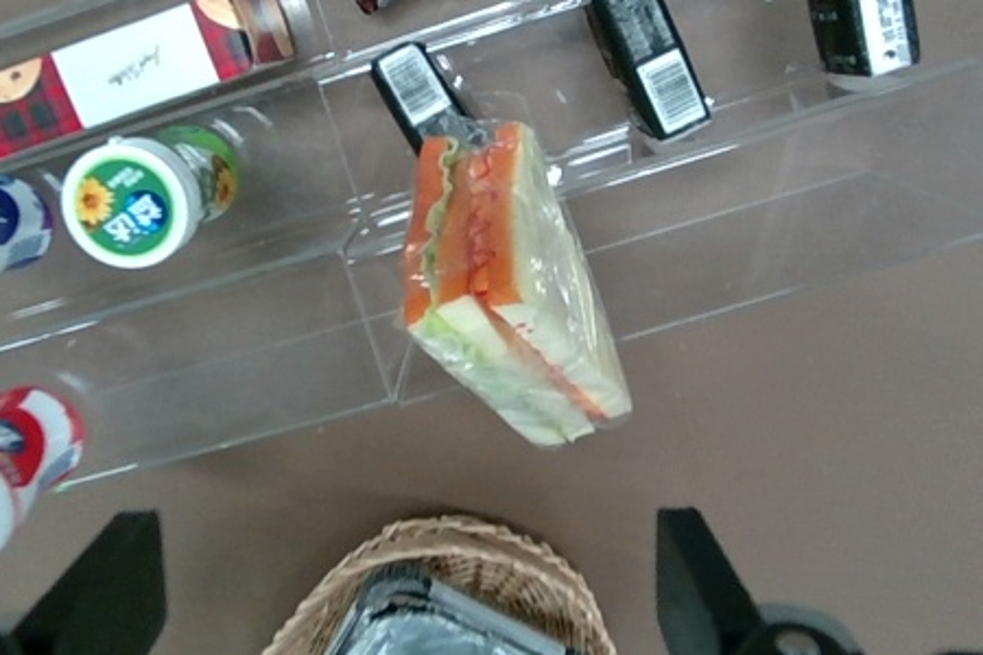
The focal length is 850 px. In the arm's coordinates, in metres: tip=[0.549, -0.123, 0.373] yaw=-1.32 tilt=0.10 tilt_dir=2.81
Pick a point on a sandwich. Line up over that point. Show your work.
Sandwich: pixel (507, 282)
Going straight down, the gripper lands at: (461, 316)
Gap right in the picture: about 0.014 m
Gap up in the picture: about 0.012 m
Picture right, in the arm's axes = (cos(yaw), sin(yaw)) = (cos(-1.32), sin(-1.32)) = (0.248, -0.969)
Picture up, in the arm's axes = (-sin(yaw), cos(yaw)) = (0.969, 0.248)
Move = gap right * picture right + gap up * picture up = 0.014 * (0.248, -0.969) + 0.012 * (0.969, 0.248) = (0.015, -0.011) m
Goal = tip + move = (0.549, -0.123) + (0.015, -0.011) = (0.564, -0.134) m
Length of the move = sqrt(0.015^2 + (-0.011)^2) = 0.019 m
Lined up before the move (within 0.02 m)? 0.019 < 0.02, so yes
